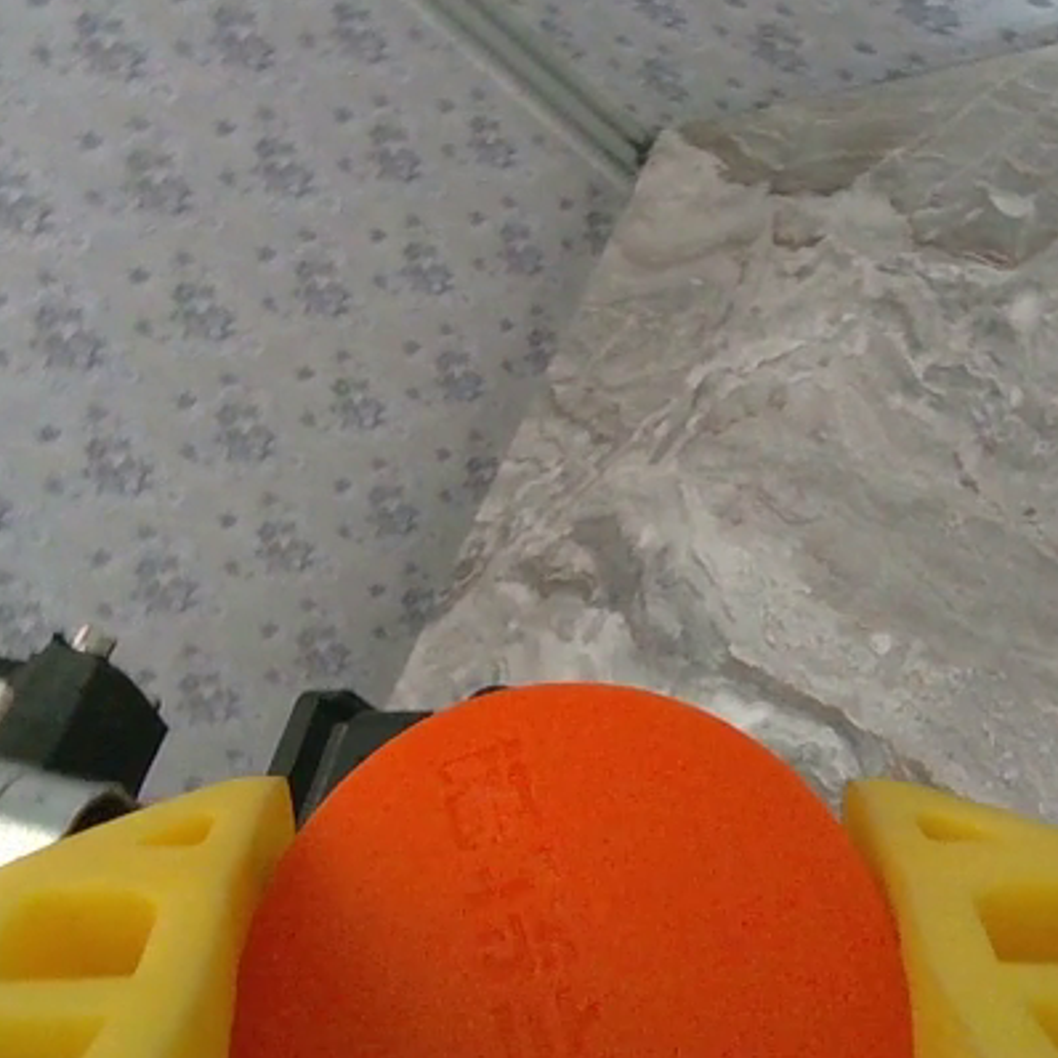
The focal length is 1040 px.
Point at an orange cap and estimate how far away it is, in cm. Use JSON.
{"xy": [583, 881], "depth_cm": 7.4}
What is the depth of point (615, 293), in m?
0.762
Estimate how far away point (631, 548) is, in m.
0.616
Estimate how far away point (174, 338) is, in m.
0.689
